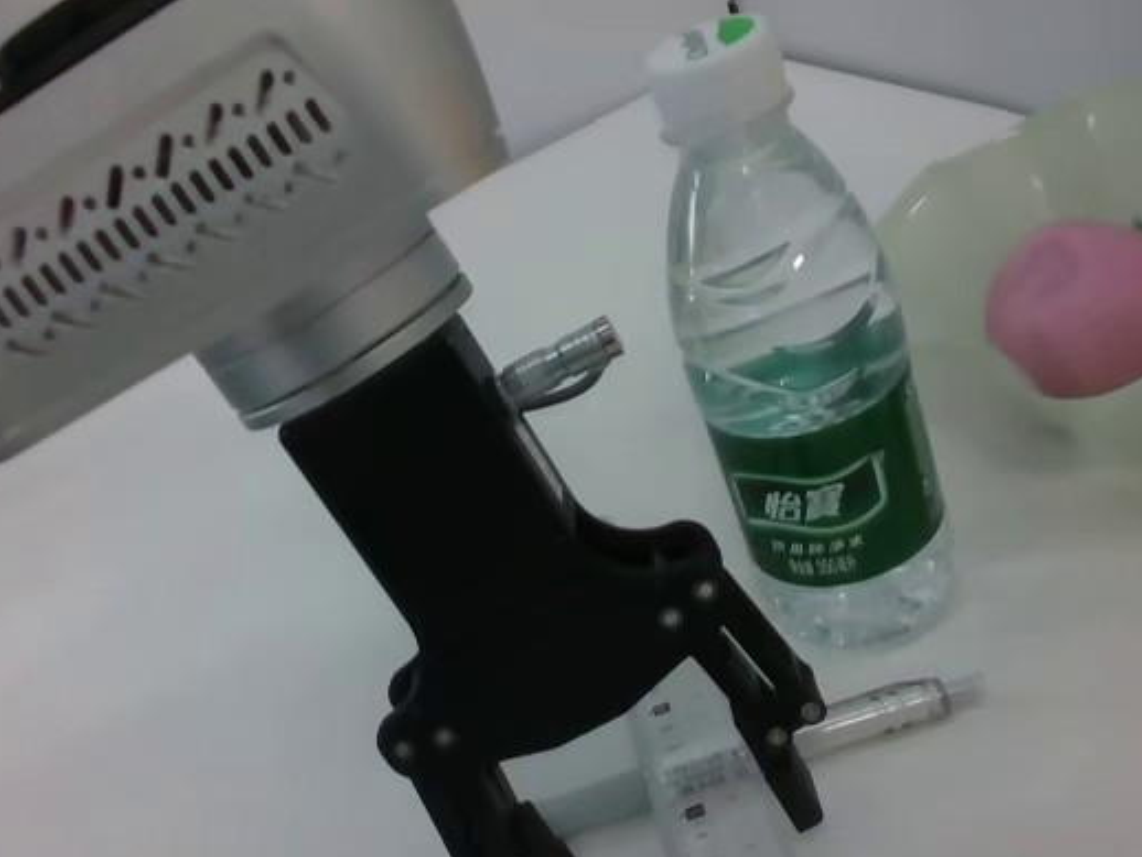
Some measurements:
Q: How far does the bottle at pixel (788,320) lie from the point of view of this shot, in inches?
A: The estimated depth of the bottle at pixel (788,320) from the camera is 13.2 in.
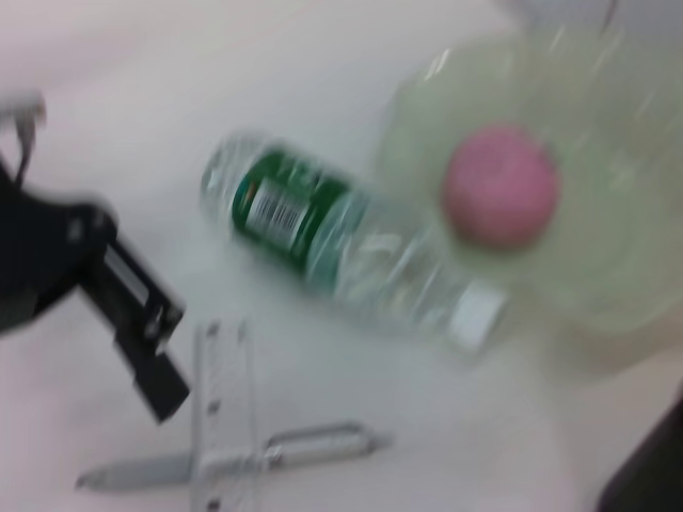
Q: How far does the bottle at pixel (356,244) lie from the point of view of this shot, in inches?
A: The estimated depth of the bottle at pixel (356,244) from the camera is 12.9 in.
